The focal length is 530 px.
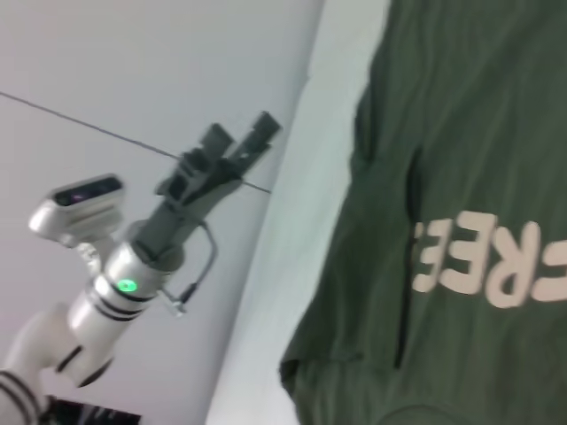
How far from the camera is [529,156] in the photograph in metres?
0.322

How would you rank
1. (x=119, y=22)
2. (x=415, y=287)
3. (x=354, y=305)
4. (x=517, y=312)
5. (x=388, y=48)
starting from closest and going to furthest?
1. (x=517, y=312)
2. (x=415, y=287)
3. (x=354, y=305)
4. (x=388, y=48)
5. (x=119, y=22)

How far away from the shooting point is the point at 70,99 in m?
0.822

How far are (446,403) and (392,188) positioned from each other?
19.4 cm

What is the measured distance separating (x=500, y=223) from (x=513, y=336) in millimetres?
71

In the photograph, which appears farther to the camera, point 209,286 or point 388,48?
point 209,286

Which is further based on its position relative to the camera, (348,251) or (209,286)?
(209,286)

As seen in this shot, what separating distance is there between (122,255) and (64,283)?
377 millimetres

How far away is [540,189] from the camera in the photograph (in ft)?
1.004

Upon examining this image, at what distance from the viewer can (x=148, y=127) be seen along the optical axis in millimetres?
863

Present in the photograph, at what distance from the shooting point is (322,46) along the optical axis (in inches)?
34.18

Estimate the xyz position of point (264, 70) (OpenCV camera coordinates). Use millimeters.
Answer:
(-42, -251, 930)

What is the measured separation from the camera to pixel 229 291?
0.913 metres

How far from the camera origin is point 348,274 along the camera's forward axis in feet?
1.612

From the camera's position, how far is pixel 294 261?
690 mm

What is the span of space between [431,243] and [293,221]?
36.7 centimetres

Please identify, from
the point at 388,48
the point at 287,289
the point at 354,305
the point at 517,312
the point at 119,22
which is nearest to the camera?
the point at 517,312

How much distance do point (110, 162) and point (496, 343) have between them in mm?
687

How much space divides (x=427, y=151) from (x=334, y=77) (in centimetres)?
35.7

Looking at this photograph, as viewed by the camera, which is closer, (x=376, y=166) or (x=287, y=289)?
(x=376, y=166)

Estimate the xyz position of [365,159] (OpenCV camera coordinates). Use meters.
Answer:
(0.076, -0.056, 0.534)

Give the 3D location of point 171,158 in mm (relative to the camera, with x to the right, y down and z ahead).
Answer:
(-191, -93, 876)

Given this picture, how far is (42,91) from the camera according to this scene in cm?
80.8
